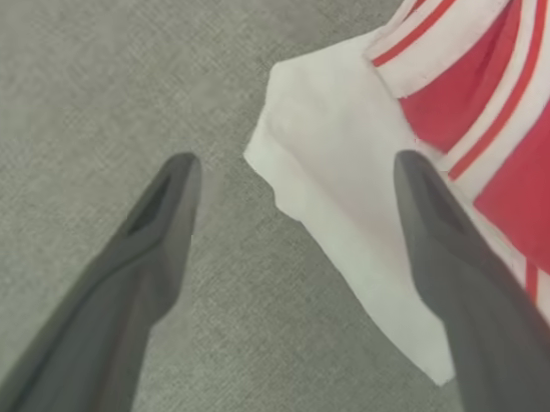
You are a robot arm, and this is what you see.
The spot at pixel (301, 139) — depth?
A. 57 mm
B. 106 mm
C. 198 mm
C

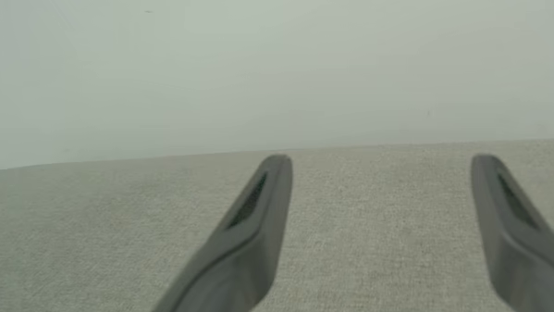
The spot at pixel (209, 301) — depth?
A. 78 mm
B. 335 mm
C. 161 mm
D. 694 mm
A

